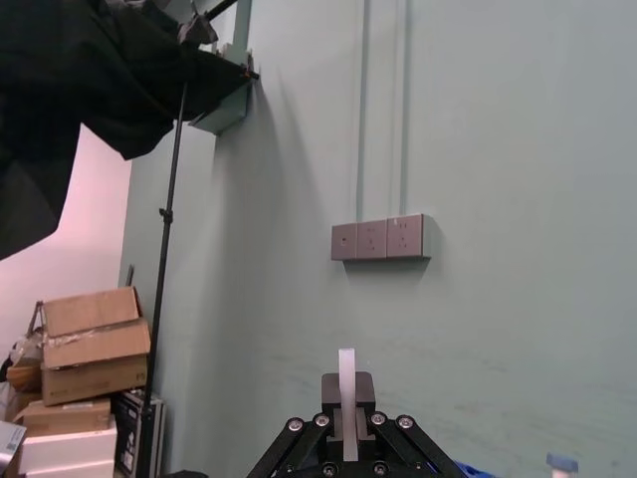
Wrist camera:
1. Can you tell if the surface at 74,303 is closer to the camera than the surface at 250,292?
no
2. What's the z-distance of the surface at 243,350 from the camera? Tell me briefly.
The surface at 243,350 sits about 1.30 m away.
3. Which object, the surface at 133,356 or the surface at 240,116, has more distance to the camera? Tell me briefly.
Probably the surface at 133,356.
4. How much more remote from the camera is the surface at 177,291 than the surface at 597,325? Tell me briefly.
Depth difference is 1.19 m.
